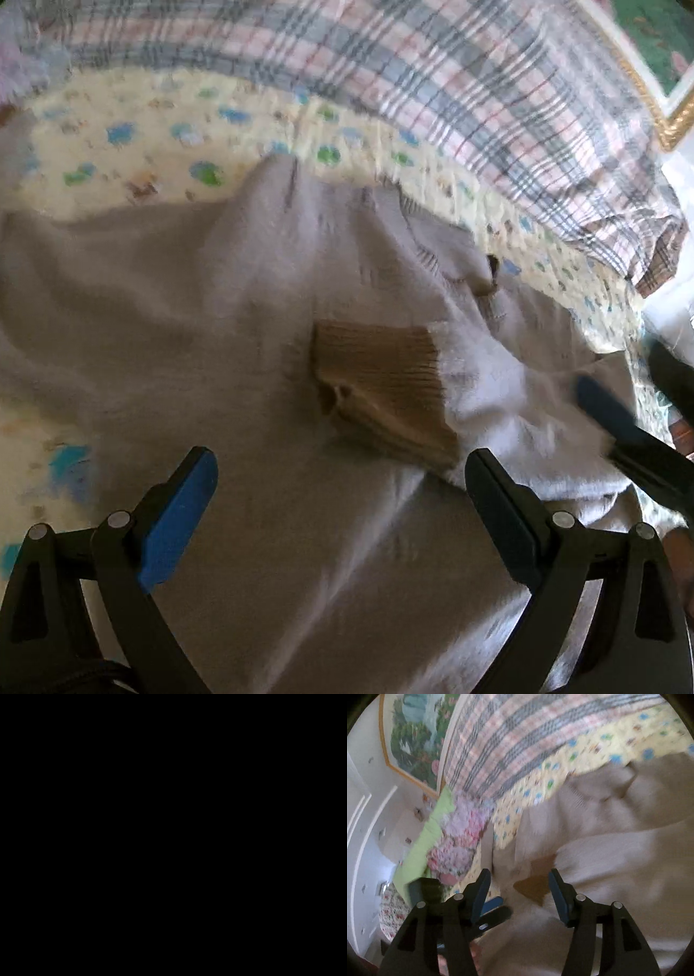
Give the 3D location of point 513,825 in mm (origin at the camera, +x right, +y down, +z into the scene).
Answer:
(-17, -36, 397)

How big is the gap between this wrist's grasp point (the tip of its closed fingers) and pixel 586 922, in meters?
0.083

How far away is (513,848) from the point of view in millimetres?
344

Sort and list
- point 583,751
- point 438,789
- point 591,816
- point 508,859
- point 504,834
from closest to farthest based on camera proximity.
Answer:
point 591,816
point 583,751
point 508,859
point 504,834
point 438,789

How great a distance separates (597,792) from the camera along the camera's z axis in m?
0.176

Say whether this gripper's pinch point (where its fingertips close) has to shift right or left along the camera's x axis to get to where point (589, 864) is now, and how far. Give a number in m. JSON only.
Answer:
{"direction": "right", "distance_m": 0.085}

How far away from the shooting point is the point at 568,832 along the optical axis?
20.6 cm

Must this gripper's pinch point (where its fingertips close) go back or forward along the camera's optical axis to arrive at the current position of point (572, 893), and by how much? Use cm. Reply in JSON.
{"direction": "back", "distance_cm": 4.5}

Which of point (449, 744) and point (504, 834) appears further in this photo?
point (449, 744)

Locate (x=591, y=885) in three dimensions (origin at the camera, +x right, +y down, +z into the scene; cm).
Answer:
(8.0, 5.4, 12.6)

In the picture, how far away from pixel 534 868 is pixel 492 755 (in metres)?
0.388

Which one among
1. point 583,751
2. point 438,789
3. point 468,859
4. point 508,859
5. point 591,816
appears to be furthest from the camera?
point 438,789

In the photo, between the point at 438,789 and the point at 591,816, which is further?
the point at 438,789

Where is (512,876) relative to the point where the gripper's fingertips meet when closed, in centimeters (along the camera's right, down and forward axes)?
(-1.7, 5.0, 15.9)

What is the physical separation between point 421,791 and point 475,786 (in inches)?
50.28

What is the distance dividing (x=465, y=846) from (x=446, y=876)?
208 millimetres

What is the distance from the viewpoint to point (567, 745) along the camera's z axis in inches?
10.85

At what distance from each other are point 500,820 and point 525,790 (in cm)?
15.3

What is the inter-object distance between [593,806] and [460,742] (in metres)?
0.498

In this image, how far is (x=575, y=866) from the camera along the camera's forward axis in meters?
0.153

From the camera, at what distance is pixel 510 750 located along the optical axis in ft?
1.193

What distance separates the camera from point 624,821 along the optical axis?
0.435ft

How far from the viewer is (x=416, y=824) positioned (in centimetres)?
217.8

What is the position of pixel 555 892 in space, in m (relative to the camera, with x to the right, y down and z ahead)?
(0.029, 0.044, 0.098)

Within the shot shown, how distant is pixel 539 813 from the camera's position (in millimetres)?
303

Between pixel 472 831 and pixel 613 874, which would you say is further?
pixel 472 831

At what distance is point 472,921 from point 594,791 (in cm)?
22.8
